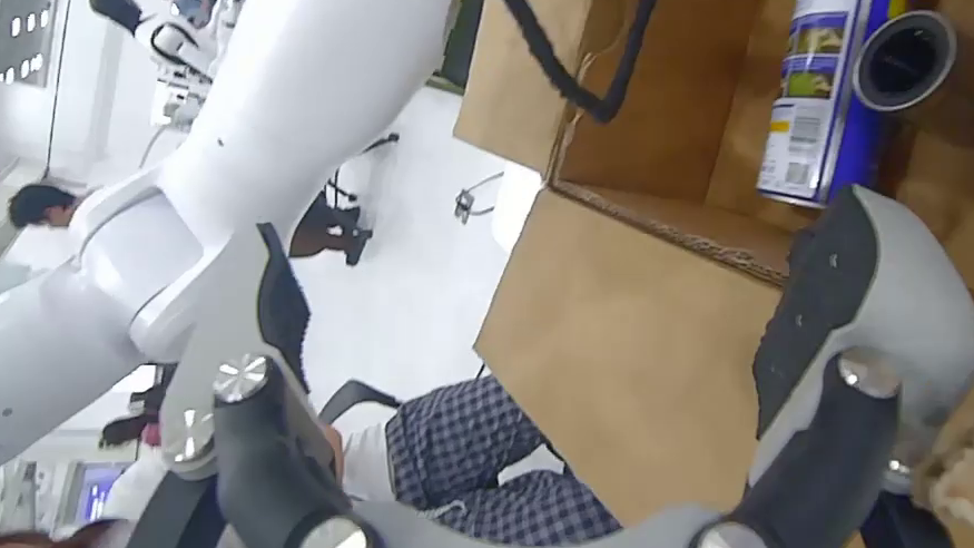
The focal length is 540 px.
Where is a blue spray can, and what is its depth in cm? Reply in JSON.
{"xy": [843, 64], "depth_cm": 28.8}
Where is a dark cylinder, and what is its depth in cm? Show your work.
Location: (904, 57)
Edges: (912, 124), (967, 38)
Size in the image = sqrt((967 - 912)**2 + (124 - 38)**2) = 102 px
True size ~ 4.6 cm
Distance = focal length * true size / size in the image = 540 * 4.6 / 102 = 24.4 cm
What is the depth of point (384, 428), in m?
0.965
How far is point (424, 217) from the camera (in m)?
2.432
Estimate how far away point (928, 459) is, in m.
0.074
